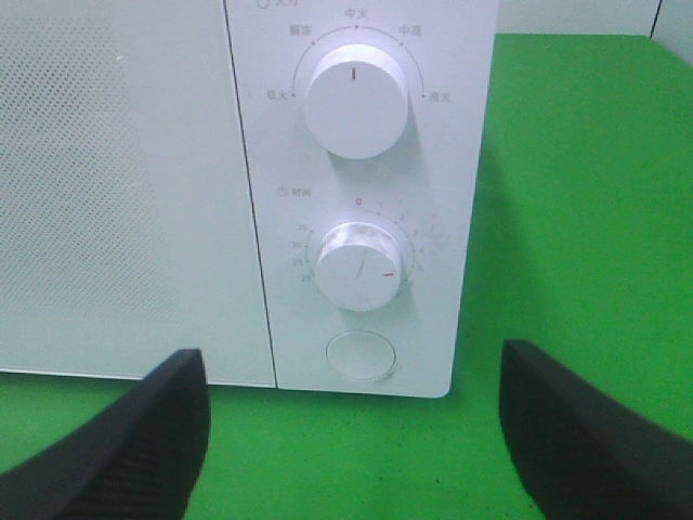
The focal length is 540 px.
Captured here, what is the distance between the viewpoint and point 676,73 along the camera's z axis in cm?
80.7

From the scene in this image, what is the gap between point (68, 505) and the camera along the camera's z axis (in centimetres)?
6.6

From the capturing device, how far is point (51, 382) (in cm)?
30.8

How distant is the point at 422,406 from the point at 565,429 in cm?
22.5

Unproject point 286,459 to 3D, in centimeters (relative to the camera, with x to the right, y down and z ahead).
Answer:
(-3.1, 11.1, 27.6)

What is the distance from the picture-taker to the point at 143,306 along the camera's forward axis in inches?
10.38

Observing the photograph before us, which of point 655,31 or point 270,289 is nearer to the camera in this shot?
point 270,289

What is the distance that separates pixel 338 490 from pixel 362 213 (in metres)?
0.138

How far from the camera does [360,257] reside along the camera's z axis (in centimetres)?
22.0

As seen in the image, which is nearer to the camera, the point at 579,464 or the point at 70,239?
the point at 579,464

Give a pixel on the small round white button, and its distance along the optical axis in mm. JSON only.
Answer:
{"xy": [362, 355], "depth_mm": 271}

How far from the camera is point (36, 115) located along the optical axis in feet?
0.691

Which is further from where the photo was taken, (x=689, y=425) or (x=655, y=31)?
(x=655, y=31)

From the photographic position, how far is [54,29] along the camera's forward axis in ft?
0.631

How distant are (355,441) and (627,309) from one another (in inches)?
8.70

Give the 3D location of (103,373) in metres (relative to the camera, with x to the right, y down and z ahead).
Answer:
(-0.131, 0.071, 0.292)

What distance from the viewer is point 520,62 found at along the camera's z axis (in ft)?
2.761

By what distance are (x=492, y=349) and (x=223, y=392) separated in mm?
166
